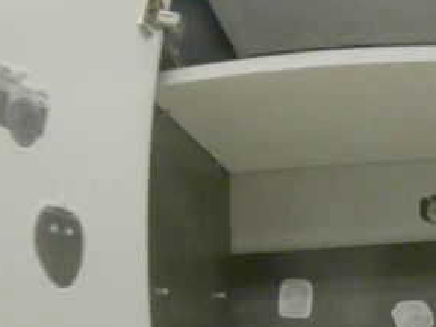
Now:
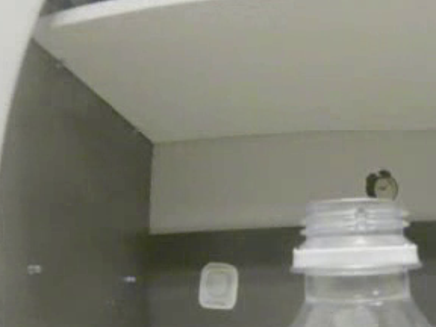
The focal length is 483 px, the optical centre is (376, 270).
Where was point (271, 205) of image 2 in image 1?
[339, 226]
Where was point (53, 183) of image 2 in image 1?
[169, 218]
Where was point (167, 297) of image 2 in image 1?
[248, 309]
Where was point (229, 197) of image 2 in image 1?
[302, 221]
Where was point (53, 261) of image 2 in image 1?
[173, 282]
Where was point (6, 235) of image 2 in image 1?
[145, 264]
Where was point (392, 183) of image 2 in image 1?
out of view
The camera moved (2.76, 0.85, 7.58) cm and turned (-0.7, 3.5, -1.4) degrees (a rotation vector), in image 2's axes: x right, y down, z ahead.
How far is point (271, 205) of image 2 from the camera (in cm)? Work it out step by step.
Same point in image 1: (339, 226)
Lens distortion: too large to triangulate
Depth by eye ≈ 43.2 cm
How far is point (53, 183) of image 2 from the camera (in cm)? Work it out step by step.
Same point in image 1: (169, 218)
Lens distortion: too large to triangulate
Depth by eye ≈ 24.6 cm
